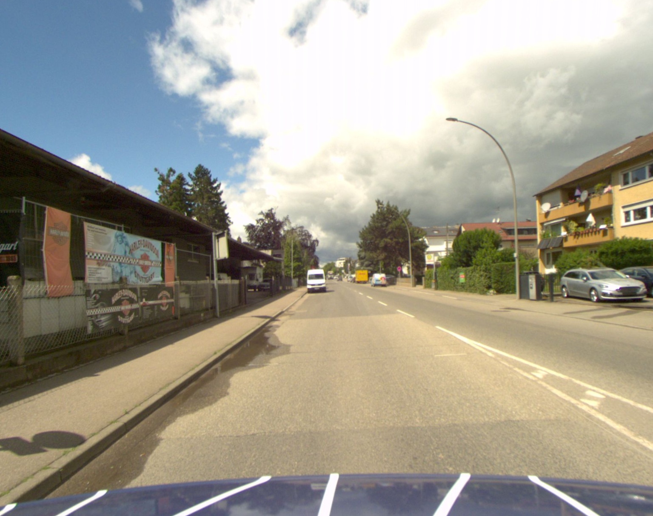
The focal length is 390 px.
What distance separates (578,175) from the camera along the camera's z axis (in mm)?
33923

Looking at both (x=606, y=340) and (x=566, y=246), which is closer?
(x=606, y=340)

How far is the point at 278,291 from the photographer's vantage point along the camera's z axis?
34.9 m

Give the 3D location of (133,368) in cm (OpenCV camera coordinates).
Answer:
(-359, 206, 718)

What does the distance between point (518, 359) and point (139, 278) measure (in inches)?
395

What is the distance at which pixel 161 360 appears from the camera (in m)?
7.80

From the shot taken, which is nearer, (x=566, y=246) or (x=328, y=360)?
(x=328, y=360)

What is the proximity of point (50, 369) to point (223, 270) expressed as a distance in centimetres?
3594

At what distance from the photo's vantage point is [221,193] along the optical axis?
235 feet

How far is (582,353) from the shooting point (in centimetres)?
753

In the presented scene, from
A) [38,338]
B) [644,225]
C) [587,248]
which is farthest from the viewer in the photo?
[587,248]

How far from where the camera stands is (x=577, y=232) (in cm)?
3303

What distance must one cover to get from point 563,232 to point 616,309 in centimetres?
2551

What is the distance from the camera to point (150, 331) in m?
9.96

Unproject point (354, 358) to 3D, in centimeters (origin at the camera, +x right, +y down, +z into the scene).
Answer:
(58, 205, 774)

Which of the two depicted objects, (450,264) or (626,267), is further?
(450,264)

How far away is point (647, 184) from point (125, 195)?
1255 inches

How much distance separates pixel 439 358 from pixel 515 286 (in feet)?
66.0

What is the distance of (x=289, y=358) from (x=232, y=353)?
1513mm

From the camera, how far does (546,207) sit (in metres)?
37.3

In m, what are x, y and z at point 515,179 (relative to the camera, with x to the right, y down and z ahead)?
(10.13, -4.13, 20.74)

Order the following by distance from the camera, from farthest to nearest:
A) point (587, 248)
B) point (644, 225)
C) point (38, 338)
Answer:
point (587, 248) → point (644, 225) → point (38, 338)

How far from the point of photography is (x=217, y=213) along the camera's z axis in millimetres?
71527
